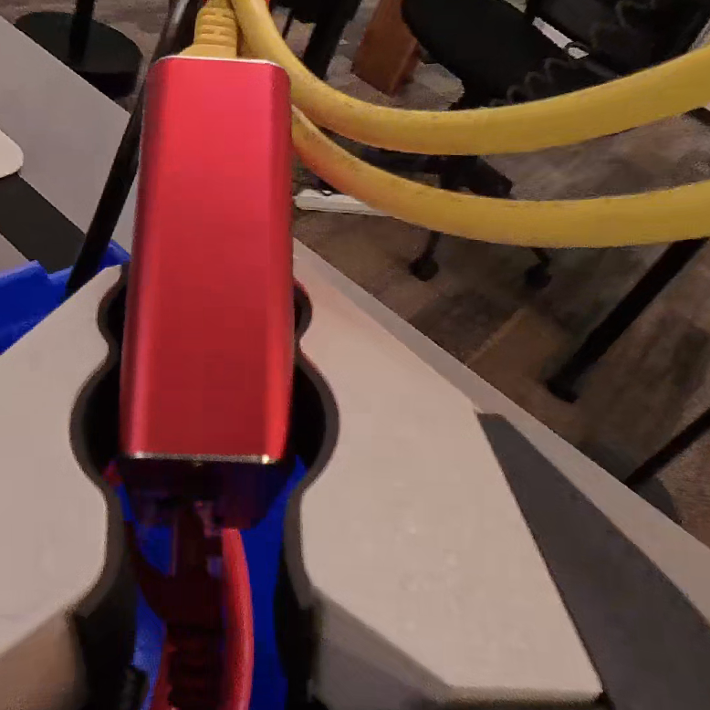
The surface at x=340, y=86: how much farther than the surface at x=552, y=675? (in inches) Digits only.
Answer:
104
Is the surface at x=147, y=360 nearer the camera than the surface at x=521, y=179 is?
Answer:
yep
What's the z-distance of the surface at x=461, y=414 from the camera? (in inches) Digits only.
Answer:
4
